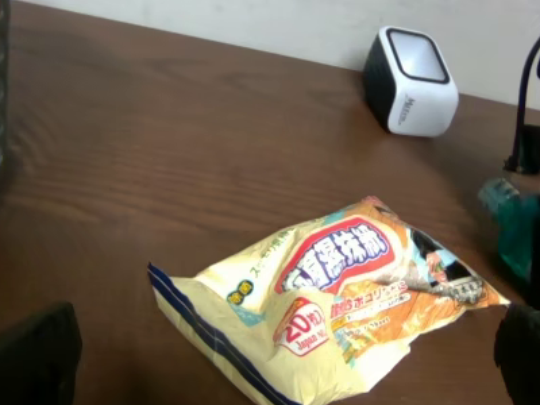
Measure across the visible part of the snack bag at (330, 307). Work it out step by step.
True size ≈ 17.6 cm
Edges: (199, 348), (466, 266)
Size in pixels = √((466 - 199)² + (348 - 266)²) = 279 px
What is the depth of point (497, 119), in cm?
64.2
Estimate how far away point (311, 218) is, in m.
0.37
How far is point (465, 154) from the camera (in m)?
0.53
